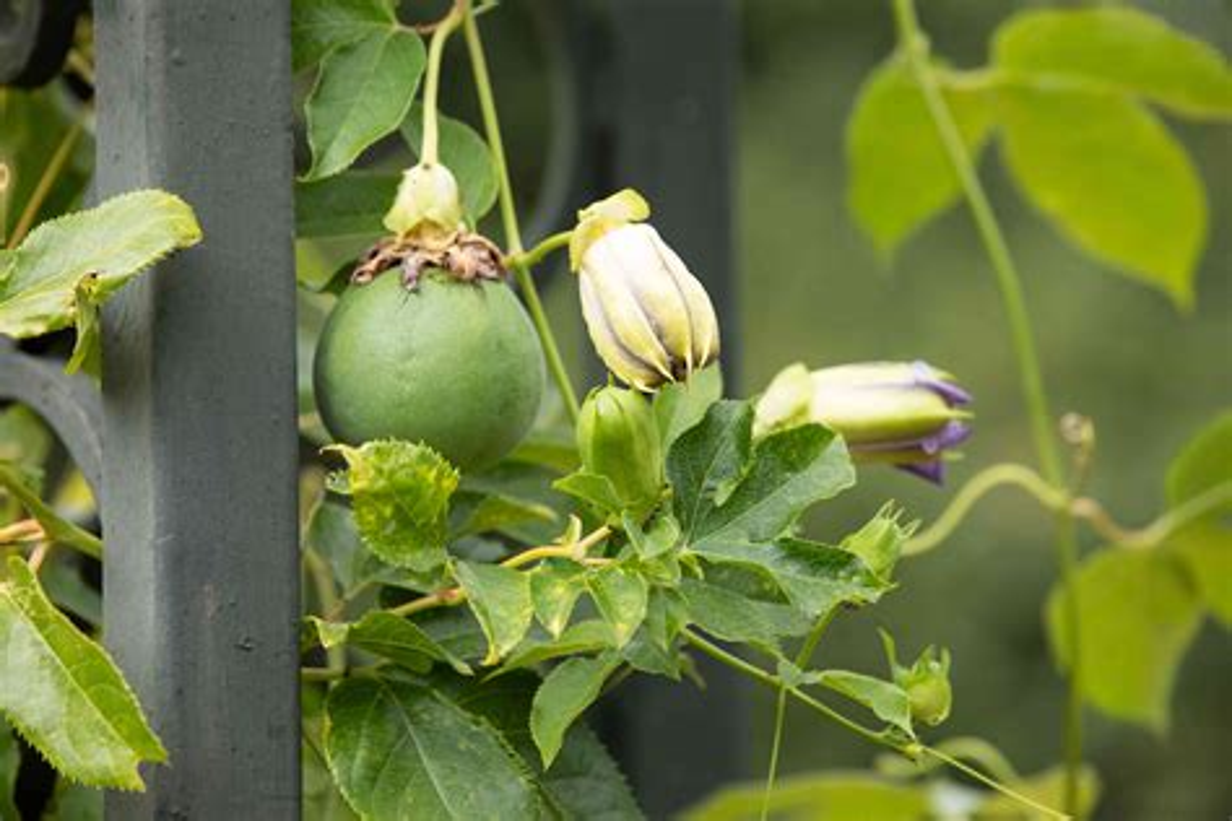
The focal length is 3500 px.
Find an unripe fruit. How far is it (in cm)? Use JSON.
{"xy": [430, 367], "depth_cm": 75.3}
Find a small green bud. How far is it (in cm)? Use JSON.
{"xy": [622, 445], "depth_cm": 72.0}
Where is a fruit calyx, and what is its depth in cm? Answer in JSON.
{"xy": [432, 255], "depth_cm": 76.5}
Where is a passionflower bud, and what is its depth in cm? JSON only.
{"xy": [874, 411], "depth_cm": 83.6}
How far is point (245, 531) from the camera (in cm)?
73.5
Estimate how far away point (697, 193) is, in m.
1.156
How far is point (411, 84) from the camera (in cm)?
78.7
